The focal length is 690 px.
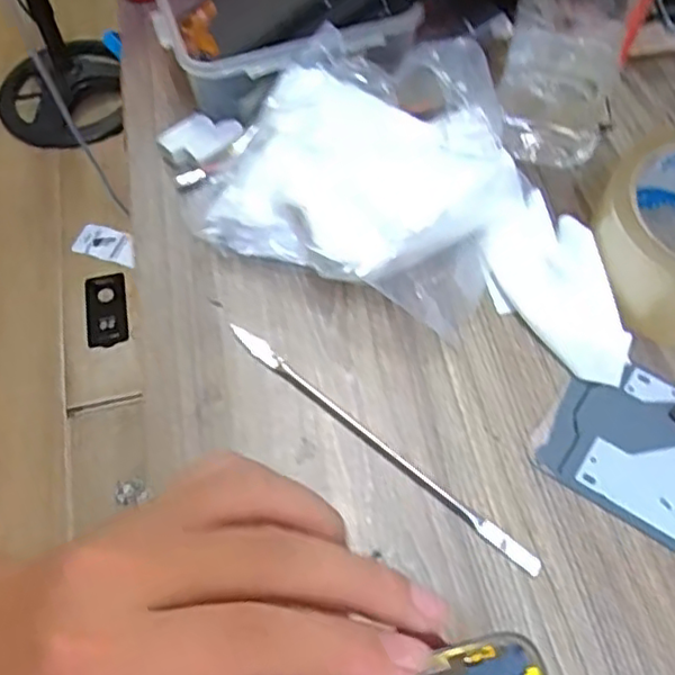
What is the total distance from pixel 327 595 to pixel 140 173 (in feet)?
0.906

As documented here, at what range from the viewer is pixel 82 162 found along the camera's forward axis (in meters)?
1.408

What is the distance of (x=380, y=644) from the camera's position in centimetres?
19.8

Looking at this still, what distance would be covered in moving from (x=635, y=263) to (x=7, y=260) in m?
1.235

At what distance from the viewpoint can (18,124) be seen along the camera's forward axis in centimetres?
142.0

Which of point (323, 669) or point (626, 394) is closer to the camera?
point (323, 669)

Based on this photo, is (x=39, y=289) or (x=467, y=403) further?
(x=39, y=289)

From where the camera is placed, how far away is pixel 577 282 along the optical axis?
0.331m

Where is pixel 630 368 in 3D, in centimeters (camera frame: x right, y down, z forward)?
(13.4, 1.4, 31.5)

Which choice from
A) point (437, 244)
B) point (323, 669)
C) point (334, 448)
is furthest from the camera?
point (437, 244)

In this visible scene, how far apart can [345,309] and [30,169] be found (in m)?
1.258

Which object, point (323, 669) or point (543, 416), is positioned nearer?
point (323, 669)

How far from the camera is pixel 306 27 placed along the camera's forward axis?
361mm

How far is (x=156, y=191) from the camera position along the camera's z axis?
0.380 metres

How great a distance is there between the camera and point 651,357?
1.051 ft

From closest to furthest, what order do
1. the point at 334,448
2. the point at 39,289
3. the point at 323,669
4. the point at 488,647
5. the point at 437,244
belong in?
1. the point at 323,669
2. the point at 488,647
3. the point at 334,448
4. the point at 437,244
5. the point at 39,289

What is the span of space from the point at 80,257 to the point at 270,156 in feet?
3.406

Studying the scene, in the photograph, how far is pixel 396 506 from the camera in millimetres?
292

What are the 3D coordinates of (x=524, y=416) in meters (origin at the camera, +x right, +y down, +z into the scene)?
(0.084, 0.036, 0.310)

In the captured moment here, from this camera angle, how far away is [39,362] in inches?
46.61

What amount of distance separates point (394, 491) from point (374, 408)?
1.55 inches

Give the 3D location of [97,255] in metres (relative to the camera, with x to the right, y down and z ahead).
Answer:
(-0.444, -0.151, 1.273)

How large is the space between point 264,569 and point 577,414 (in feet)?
0.556
